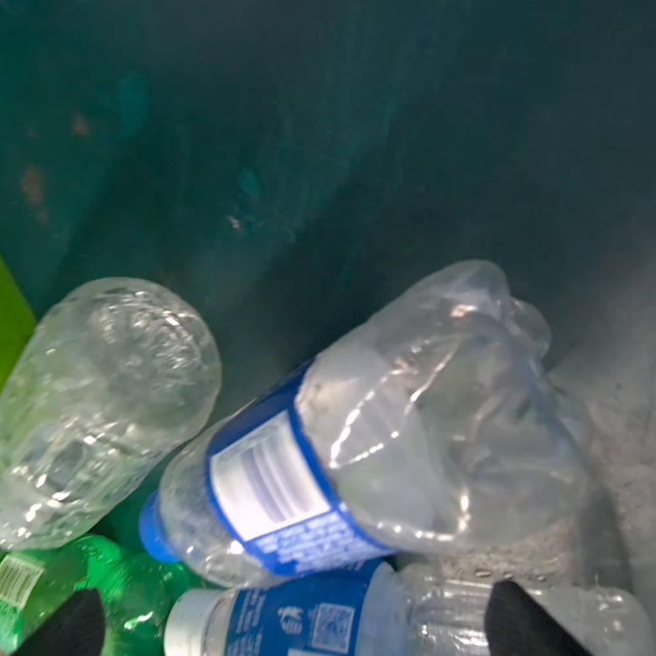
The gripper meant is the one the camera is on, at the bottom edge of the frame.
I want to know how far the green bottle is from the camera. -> The green bottle sits about 219 mm away.
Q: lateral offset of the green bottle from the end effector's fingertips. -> 130 mm to the left, more or less.
